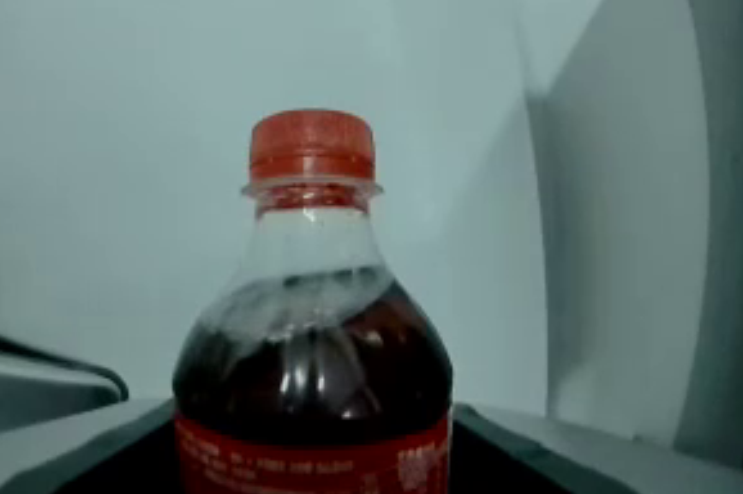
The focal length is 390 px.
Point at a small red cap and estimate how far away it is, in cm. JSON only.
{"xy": [291, 145], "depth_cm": 7.9}
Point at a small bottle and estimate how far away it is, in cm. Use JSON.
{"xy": [314, 374], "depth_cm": 6.1}
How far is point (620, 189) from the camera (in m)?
0.377
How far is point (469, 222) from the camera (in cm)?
45.8
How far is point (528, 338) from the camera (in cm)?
43.5
